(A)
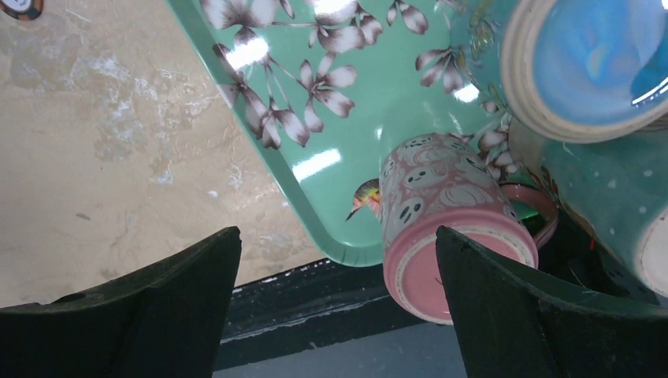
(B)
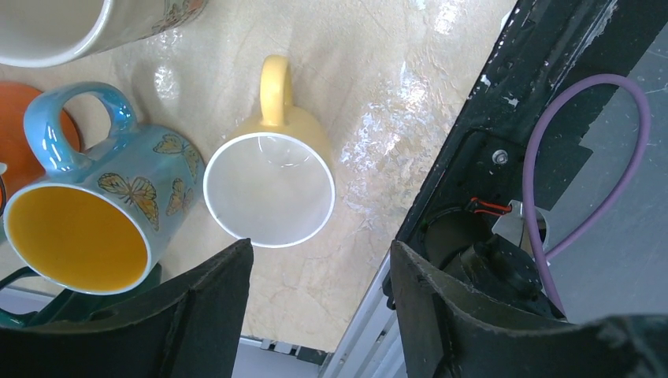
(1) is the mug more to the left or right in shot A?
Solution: right
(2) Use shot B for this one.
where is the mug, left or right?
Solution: left
